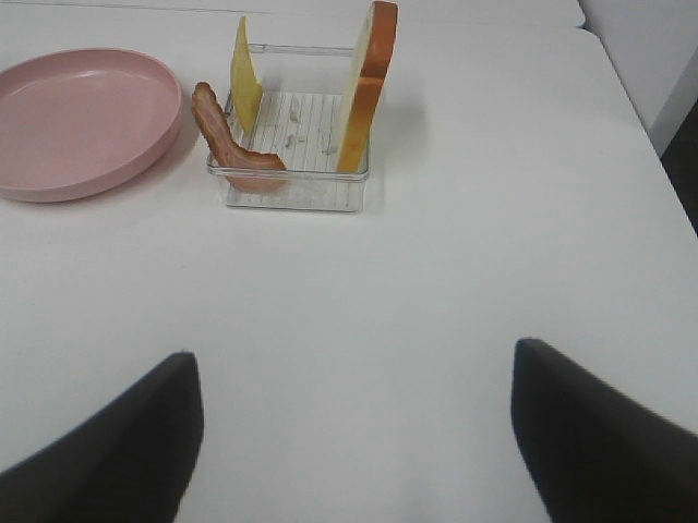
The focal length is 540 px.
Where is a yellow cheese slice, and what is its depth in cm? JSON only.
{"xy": [245, 87], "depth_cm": 53.1}
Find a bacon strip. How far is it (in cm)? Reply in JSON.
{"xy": [209, 117], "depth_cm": 43.9}
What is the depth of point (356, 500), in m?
0.326
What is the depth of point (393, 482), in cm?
33.2
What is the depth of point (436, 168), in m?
0.514
